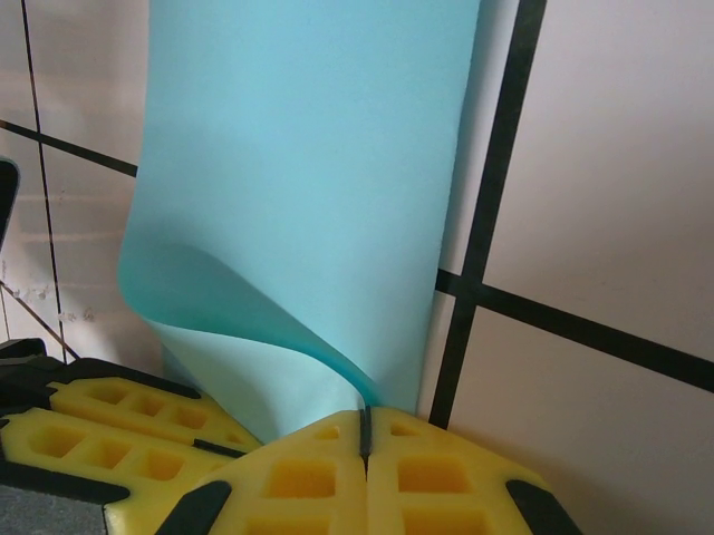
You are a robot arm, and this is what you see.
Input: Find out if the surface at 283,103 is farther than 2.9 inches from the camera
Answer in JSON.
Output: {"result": true}
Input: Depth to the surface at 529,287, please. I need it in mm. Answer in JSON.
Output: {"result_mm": 69}
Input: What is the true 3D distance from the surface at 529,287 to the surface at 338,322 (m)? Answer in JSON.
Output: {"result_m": 0.041}
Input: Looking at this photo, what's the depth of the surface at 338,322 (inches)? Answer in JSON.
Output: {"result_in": 3.7}
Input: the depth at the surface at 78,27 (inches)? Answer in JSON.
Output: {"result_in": 5.7}
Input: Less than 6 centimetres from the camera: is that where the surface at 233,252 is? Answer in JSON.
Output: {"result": false}
